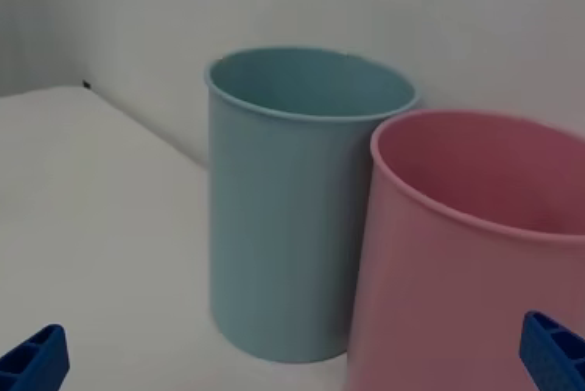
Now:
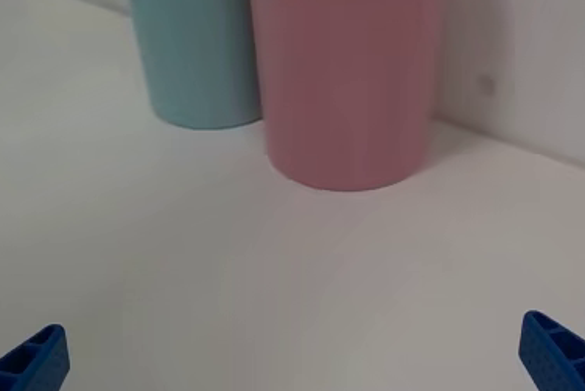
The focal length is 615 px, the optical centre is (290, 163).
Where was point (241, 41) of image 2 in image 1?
[333, 275]
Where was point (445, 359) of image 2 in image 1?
out of view
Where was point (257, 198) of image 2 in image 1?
out of view
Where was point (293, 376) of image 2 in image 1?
out of view
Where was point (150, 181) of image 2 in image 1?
out of view
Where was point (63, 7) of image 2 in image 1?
[129, 136]
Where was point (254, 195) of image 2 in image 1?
out of view
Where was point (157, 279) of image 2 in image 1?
out of view
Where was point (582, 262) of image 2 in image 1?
out of view
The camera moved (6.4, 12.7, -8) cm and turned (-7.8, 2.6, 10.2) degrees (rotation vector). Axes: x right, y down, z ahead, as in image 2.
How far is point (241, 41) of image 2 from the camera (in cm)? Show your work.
In image 1: (333, 275)
Lens distortion: small
Corrected for the turn = (333, 275) rotated by (7.8, -2.6, -10.2) degrees = (316, 184)
Disparity in y = 184 − 41 = 143 px
Pixels from centre = 184 − 163 = 21 px
Depth = (focal length × move down − pixels from centre × move ahead) / disparity = (615 × 12.7 − 21 × (-8)) / 143 = (7810.5 − (-168)) / 143 = 7978.5 / 143 = 55.8 cm
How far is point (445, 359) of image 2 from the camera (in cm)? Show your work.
In image 1: out of view, so can't triangulate
Depth by eye ≈ 37.0 cm
